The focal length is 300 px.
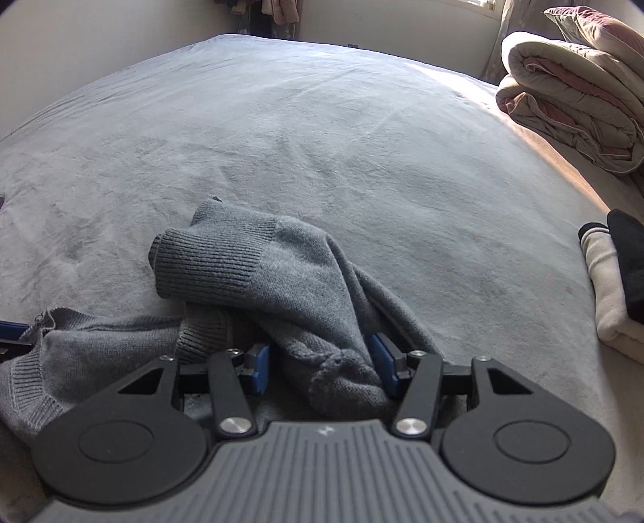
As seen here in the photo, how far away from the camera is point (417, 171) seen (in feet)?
1.076

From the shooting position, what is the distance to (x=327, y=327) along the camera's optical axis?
12.3 cm

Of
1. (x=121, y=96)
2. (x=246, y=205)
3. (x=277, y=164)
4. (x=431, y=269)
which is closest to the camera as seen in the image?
(x=431, y=269)

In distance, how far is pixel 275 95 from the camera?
490mm

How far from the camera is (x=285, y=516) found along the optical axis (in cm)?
3.4

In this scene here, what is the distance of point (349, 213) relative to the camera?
0.265 metres

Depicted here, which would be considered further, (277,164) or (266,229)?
(277,164)

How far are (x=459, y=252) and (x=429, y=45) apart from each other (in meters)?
2.242

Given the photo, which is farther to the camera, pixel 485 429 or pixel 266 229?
pixel 266 229

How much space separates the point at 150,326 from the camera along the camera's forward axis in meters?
0.150

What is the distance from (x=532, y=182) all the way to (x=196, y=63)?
102.4 centimetres

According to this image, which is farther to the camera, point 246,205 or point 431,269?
point 246,205

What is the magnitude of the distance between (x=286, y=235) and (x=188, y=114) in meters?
0.418

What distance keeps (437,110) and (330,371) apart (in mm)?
596

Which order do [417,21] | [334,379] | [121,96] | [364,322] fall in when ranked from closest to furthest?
[334,379] → [364,322] → [121,96] → [417,21]

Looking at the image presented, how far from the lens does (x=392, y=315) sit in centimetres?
15.0

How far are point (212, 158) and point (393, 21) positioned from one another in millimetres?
2233

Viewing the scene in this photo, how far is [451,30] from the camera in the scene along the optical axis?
4.900 ft

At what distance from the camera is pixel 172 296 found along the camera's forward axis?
0.445 ft

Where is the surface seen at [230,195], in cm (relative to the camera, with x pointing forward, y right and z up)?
(27.5, -9.0, 6.9)

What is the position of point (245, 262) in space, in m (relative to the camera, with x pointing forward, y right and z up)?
(0.134, -0.035, 0.002)

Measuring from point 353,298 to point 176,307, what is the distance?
122 millimetres

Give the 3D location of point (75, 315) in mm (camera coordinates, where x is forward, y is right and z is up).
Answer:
(149, -167, -33)
